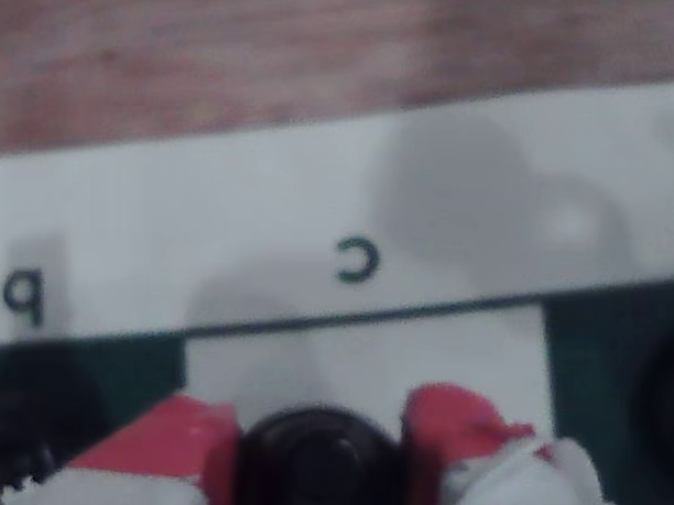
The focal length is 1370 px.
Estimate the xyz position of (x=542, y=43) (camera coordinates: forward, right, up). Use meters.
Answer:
(0.148, 0.023, 0.023)

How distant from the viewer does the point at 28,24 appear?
159 mm

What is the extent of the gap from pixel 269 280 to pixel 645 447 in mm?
44

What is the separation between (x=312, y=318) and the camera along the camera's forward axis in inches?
5.63

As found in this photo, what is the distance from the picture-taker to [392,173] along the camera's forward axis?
14.6cm

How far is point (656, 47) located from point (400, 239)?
1.41 inches

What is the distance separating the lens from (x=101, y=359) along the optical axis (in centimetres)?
14.5

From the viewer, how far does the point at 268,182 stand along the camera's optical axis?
0.148 metres

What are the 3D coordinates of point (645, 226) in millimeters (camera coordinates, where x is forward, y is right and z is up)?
(140, 33, 2)

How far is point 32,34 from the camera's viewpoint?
15.8 cm

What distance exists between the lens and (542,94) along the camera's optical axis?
0.146 meters

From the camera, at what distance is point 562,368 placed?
138 millimetres

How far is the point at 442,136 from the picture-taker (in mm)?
146

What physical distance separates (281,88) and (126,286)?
0.092ft

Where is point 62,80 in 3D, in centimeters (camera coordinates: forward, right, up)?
(15.6, -3.2, 2.0)

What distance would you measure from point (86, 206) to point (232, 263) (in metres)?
0.018
